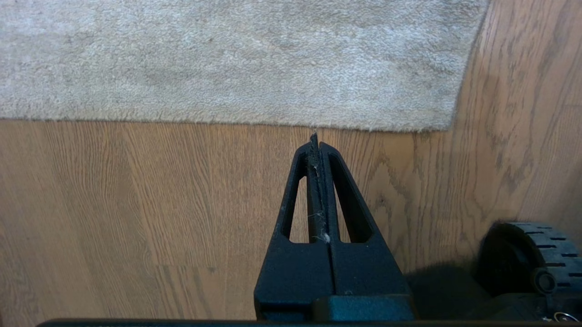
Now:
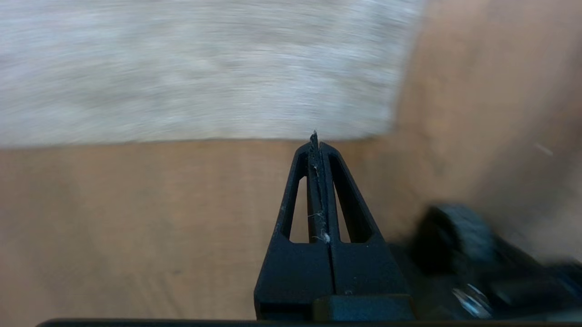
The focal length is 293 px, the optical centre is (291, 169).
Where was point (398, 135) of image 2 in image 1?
[460, 132]
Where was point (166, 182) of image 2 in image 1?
[212, 168]
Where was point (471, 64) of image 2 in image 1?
[550, 52]
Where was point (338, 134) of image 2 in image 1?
[392, 123]
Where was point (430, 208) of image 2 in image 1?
[497, 223]
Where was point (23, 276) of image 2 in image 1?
[72, 255]
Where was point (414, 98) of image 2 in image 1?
[481, 90]
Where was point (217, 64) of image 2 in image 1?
[273, 44]
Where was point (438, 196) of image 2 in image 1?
[506, 210]
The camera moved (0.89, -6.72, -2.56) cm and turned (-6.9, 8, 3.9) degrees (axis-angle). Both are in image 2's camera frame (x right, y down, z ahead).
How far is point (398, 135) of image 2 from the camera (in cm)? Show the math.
Same point in image 1: (460, 132)
Lens distortion: small
Corrected for the turn = (460, 132) rotated by (6.9, -8, -3.9) degrees = (409, 89)
Shift in y = 89 - 135 = -46 px
Pixels from centre = 89 - 169 = -80 px
Depth = (focal length * move down - pixels from centre * move ahead) / shift = (293 * (-6.72) - (-80) * (-2.56)) / (-46) = (-1968.96 - 204.8) / (-46) = -2173.76 / (-46) = 47.3 cm
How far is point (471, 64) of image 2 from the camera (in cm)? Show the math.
Same point in image 1: (550, 52)
Lens distortion: small
Corrected for the turn = (550, 52) rotated by (6.9, -8, -3.9) degrees = (488, 8)
Shift in y = 8 - 64 = -56 px
Pixels from centre = 8 - 169 = -161 px
Depth = (focal length * move down - pixels from centre * move ahead) / shift = (293 * (-6.72) - (-161) * (-2.56)) / (-56) = (-1968.96 - 412.16) / (-56) = -2381.12 / (-56) = 42.5 cm
